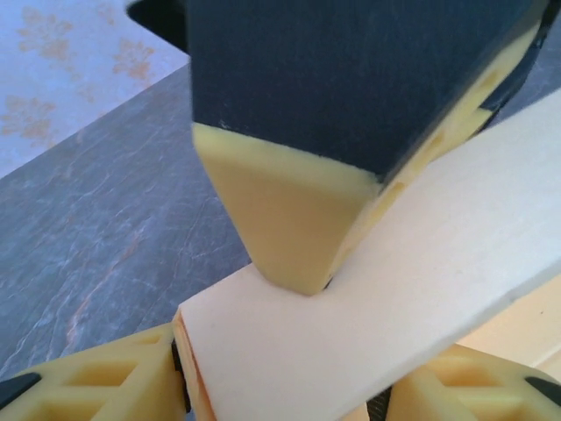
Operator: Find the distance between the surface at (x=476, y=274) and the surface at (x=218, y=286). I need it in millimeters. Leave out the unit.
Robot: 57
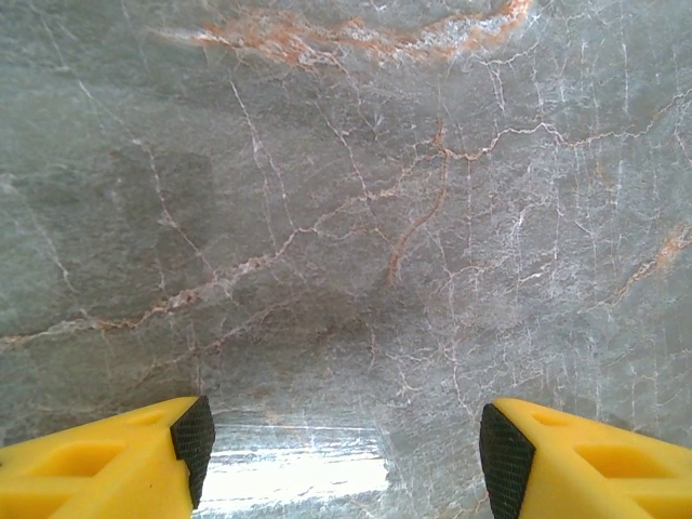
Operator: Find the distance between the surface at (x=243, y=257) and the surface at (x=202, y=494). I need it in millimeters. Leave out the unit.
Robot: 56
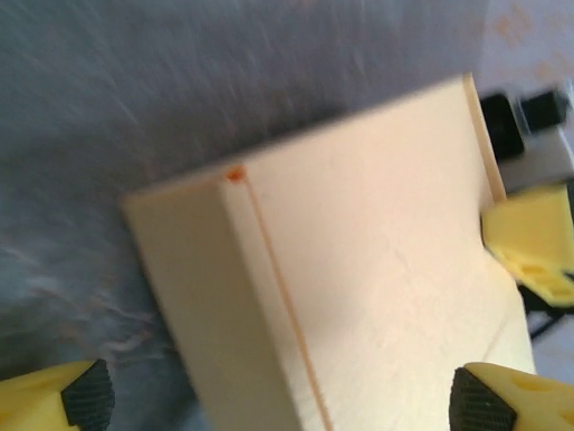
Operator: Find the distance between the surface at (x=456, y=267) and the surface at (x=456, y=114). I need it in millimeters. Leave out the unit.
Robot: 63
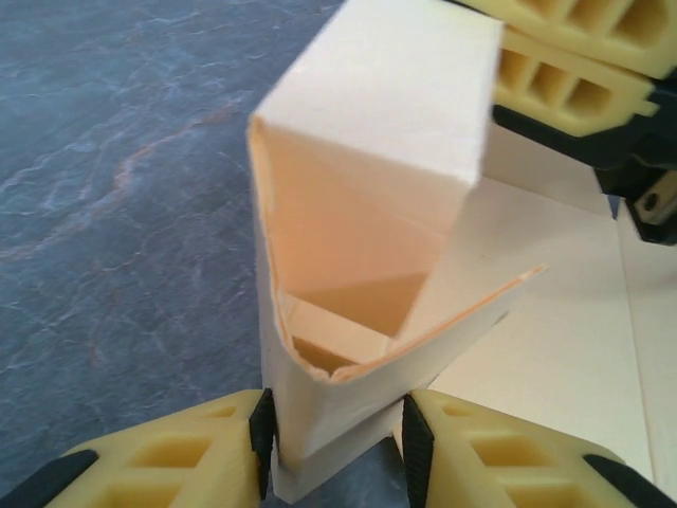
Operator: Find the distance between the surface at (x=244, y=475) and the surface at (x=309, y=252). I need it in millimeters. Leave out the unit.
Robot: 42
